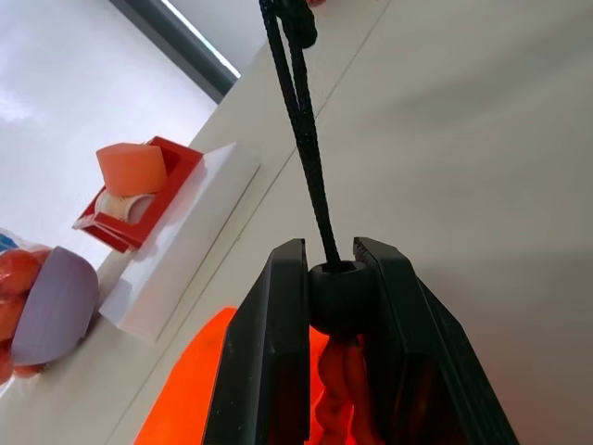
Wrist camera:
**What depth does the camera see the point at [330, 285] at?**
7.8 cm

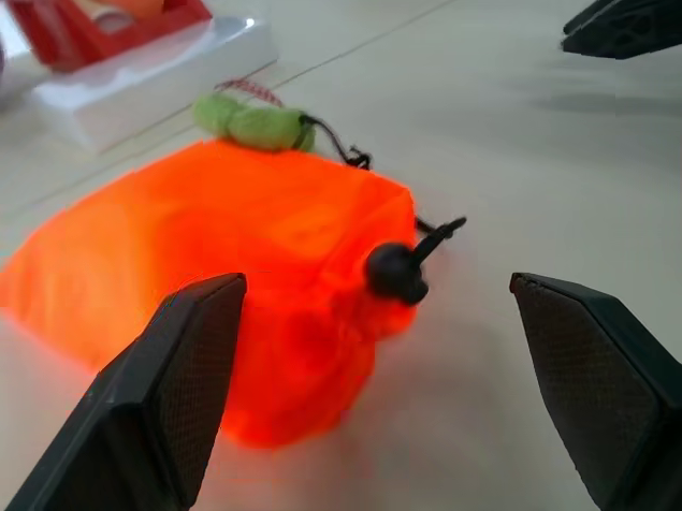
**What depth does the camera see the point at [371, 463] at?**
11.0 cm

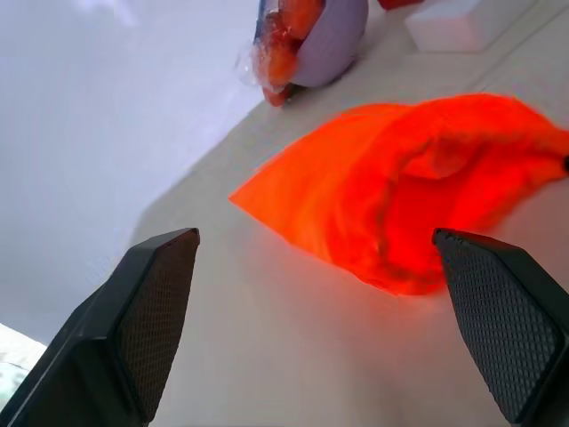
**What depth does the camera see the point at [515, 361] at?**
6.8 cm

